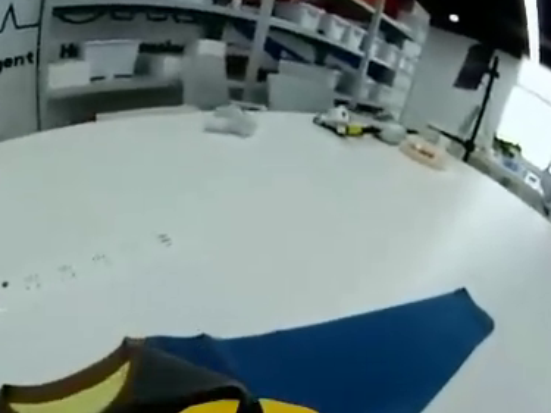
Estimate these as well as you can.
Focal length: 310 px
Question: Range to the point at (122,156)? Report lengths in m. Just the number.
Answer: 0.558

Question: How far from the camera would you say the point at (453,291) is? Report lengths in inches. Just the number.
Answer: 15.8

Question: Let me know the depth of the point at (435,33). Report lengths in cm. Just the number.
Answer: 443.5

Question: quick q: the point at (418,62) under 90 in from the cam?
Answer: no

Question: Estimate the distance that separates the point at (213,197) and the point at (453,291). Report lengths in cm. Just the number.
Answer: 39.4

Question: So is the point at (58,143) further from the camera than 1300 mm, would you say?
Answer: no

